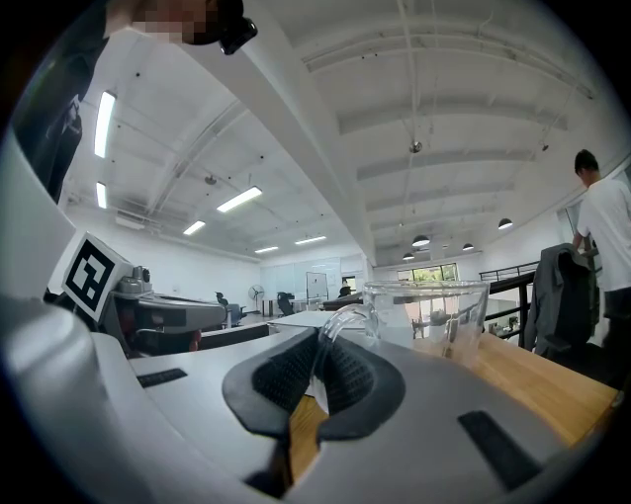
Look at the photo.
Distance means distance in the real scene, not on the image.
Q1. How far does the spot at pixel (380, 171) sit from the spot at pixel (280, 163)?
A1. 8.6 ft

Q2. How far does the spot at pixel (413, 188) sit from the spot at pixel (295, 174)?
A2. 12.3 ft

Q3. How far does the spot at pixel (249, 129) sit from the spot at pixel (205, 195)?
A3. 9.5 ft

Q4. What's the camera depth reading for the spot at pixel (280, 163)?
A4. 11.0 ft

